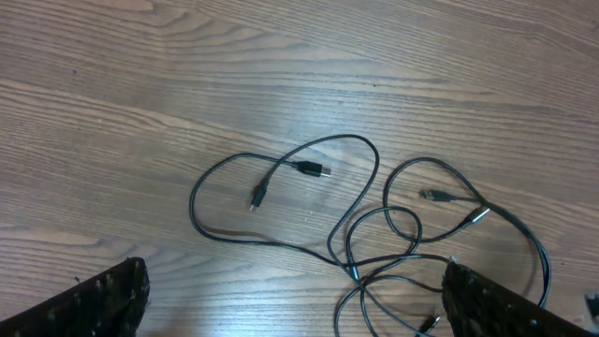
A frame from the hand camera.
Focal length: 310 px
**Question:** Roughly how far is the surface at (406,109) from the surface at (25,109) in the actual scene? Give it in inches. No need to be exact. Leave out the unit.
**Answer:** 18

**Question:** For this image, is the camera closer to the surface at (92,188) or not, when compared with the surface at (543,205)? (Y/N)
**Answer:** Y

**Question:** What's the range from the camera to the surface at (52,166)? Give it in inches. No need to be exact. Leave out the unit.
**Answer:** 14

